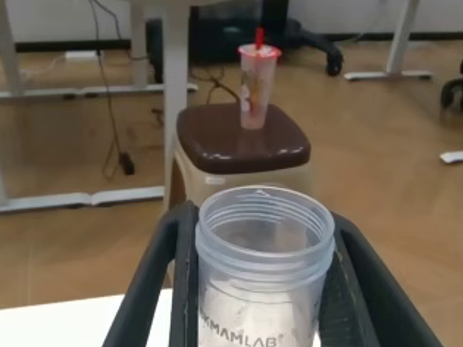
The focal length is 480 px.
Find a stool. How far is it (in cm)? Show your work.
Position in the image: (230, 158)
Edge pixels: (175, 157), (308, 144)
Size in the image = √((308 - 175)² + (157 - 144)²) = 134 px
Real size ≈ 30.9 cm
Distance from the camera = focal length × real size / size in the image = 480 × 30.9 / 134 = 110.7 cm
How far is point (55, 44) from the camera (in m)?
2.84
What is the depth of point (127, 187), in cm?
175.7
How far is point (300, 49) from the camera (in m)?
2.98
